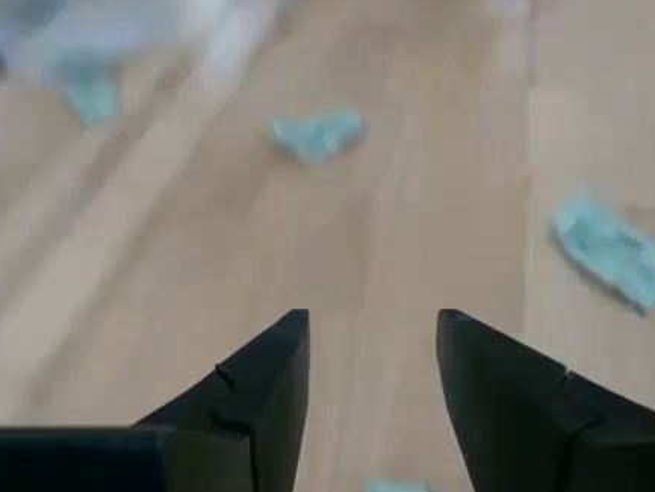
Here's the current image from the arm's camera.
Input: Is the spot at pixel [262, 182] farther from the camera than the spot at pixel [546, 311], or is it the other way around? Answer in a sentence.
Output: Between the spot at pixel [546, 311] and the spot at pixel [262, 182], the one that lies farther from the camera is the spot at pixel [262, 182].
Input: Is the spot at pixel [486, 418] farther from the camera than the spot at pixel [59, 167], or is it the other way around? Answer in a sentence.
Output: Between the spot at pixel [59, 167] and the spot at pixel [486, 418], the one that lies farther from the camera is the spot at pixel [59, 167].
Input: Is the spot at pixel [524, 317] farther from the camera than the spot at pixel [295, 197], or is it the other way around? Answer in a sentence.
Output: Between the spot at pixel [295, 197] and the spot at pixel [524, 317], the one that lies farther from the camera is the spot at pixel [295, 197].
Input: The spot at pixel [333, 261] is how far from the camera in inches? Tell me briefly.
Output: The depth of the spot at pixel [333, 261] is 9.3 inches.
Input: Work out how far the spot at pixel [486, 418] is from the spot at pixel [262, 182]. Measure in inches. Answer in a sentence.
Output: The direct distance between the spot at pixel [486, 418] and the spot at pixel [262, 182] works out to 8.5 inches.
